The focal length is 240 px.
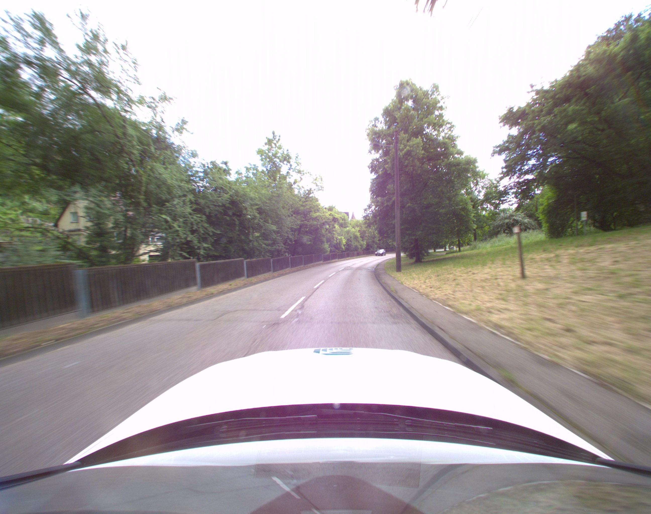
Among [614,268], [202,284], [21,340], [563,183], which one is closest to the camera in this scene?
[21,340]

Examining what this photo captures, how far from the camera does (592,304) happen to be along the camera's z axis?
15.4 ft

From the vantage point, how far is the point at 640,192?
15.6m

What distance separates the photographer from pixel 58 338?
169 inches

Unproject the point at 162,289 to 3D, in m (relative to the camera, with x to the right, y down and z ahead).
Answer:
(-5.02, 1.02, 7.30)

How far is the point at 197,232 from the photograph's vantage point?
1519cm

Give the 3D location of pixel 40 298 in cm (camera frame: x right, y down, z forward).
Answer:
(-524, 77, 441)

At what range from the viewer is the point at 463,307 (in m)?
6.08

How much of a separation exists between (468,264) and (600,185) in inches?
731

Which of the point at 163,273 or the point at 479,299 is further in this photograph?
the point at 163,273

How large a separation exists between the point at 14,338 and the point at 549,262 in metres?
14.1

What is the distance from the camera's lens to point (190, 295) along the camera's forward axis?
328 inches

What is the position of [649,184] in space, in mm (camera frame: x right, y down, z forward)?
(19178, -4233, 14610)

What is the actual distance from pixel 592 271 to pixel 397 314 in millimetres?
5503

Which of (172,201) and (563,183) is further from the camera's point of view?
(563,183)

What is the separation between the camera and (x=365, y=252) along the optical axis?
58461mm

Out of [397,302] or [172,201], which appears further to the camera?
[172,201]

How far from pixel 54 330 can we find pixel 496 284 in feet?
35.8

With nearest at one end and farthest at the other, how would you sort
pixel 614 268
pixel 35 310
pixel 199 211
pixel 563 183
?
pixel 35 310
pixel 614 268
pixel 199 211
pixel 563 183

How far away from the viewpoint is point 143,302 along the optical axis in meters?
6.61

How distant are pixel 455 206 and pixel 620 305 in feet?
59.4

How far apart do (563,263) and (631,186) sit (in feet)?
50.1

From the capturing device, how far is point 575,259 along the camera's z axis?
8269 millimetres
